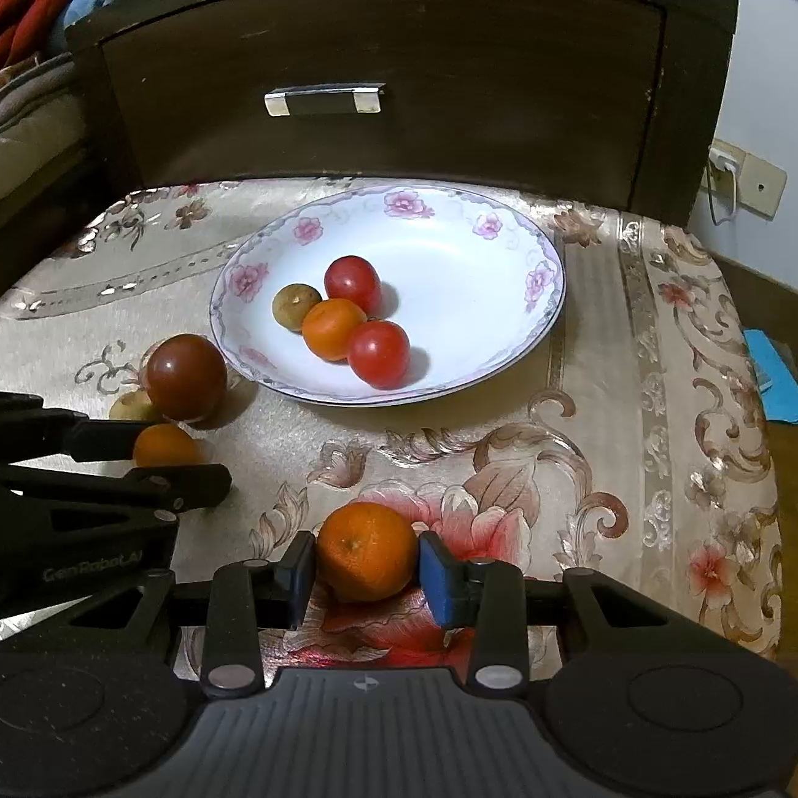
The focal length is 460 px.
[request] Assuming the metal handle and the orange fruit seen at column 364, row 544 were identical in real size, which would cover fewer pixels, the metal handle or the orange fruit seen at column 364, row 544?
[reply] the metal handle
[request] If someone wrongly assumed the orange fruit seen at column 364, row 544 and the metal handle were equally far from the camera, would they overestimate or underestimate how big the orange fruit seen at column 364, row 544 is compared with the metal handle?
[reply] overestimate
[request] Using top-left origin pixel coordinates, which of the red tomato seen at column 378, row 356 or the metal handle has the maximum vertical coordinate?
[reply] the red tomato
